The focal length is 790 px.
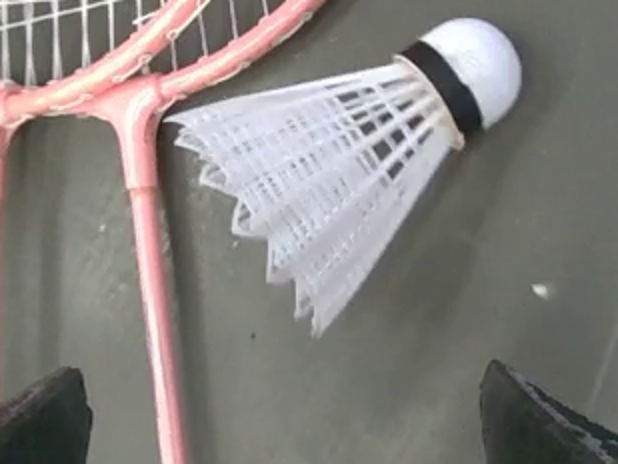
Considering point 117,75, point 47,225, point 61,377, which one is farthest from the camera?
point 47,225

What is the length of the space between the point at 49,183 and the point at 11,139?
0.02m

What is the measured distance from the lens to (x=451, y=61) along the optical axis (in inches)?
7.19

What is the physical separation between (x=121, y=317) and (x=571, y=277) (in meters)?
0.13

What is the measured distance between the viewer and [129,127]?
0.22m

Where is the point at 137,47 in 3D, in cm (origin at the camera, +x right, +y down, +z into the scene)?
(-4.6, -4.9, 21.2)

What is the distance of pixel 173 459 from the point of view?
0.22 metres

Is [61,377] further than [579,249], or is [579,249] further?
[579,249]

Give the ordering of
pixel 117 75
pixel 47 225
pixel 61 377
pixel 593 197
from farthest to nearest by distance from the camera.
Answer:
pixel 47 225 > pixel 117 75 > pixel 593 197 > pixel 61 377

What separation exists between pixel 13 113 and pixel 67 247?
0.04 meters

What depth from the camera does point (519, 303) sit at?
0.20 m

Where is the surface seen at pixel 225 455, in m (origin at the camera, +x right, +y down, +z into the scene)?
(-0.025, 0.065, 0.225)

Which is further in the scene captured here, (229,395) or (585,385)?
(229,395)

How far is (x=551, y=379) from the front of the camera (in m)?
0.20

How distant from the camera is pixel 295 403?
0.22 m

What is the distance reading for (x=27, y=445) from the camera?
0.367ft

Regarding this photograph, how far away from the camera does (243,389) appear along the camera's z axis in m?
0.22

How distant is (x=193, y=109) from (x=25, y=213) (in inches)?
2.59

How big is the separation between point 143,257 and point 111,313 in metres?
0.03

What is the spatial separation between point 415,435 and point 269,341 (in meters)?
0.05

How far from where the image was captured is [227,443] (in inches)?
8.85

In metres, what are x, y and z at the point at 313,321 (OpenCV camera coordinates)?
(0.001, 0.025, 0.215)

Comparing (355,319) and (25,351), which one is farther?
(25,351)
